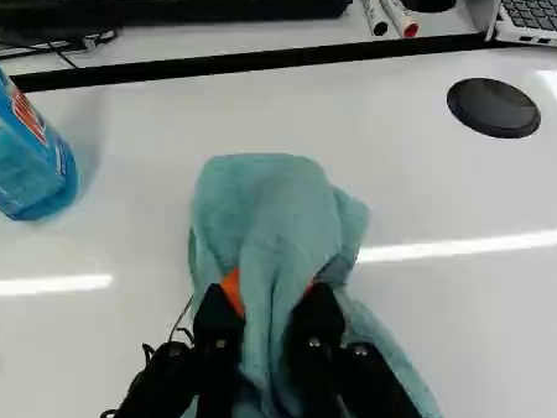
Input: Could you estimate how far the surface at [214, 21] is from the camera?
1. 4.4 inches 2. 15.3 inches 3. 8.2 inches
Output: 2
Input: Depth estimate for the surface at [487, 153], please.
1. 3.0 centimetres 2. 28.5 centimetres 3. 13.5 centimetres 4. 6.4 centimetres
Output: 2
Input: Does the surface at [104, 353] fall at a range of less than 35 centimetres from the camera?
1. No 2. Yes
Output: 2
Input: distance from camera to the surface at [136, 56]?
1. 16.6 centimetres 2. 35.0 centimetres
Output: 2
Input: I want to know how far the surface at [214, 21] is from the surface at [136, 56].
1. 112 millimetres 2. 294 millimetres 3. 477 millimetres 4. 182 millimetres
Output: 1
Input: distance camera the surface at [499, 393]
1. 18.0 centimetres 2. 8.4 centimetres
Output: 1
